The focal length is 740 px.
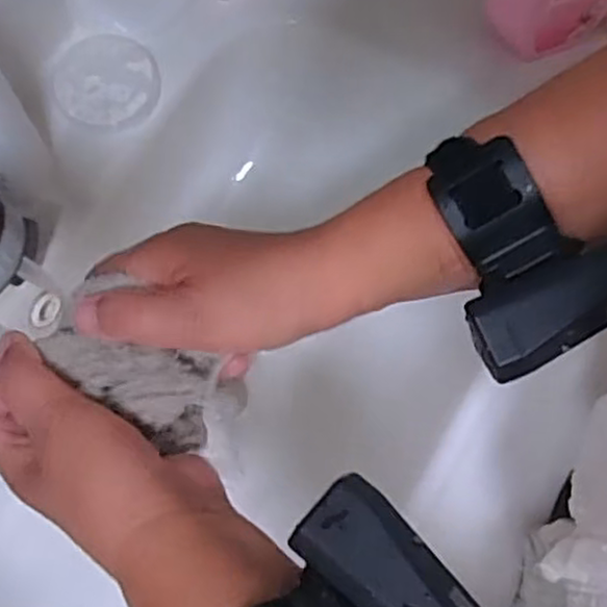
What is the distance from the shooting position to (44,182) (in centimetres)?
49.1

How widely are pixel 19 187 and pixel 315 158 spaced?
22.6cm

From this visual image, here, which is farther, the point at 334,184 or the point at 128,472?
the point at 334,184

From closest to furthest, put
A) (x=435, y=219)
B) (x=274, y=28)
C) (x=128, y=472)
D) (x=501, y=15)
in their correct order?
(x=128, y=472)
(x=435, y=219)
(x=501, y=15)
(x=274, y=28)

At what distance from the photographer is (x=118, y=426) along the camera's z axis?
293 millimetres

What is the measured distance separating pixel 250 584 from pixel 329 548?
3.2cm

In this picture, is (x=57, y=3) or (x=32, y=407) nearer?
(x=32, y=407)

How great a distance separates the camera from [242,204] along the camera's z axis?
600 mm

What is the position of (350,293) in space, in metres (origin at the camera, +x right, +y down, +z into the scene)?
(0.020, -0.004, 0.311)

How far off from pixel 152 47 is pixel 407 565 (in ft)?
1.435

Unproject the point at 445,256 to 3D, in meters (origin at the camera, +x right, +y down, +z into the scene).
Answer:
(0.058, -0.019, 0.306)

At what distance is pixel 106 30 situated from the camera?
1.755 ft

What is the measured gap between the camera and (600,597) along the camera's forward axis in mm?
274

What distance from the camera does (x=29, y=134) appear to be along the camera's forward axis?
476 mm

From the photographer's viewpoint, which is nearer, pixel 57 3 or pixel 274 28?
pixel 57 3

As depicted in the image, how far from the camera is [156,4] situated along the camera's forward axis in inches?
21.44

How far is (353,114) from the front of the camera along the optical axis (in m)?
0.578

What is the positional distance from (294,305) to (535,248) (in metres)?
0.100

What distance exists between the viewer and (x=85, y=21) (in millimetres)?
526

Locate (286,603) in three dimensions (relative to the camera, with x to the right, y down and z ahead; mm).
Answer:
(-6, 103, 246)

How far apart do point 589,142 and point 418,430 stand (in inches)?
11.35

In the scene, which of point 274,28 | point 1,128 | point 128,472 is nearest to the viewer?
point 128,472

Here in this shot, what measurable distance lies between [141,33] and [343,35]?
148 mm
